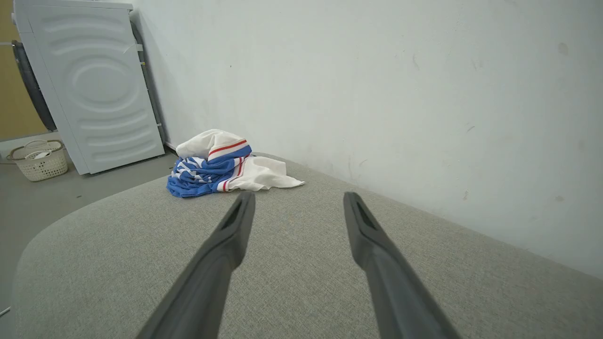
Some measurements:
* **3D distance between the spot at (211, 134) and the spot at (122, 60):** 123.0 cm
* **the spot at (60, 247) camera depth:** 31.6 cm
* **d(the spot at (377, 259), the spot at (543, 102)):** 43.0 cm
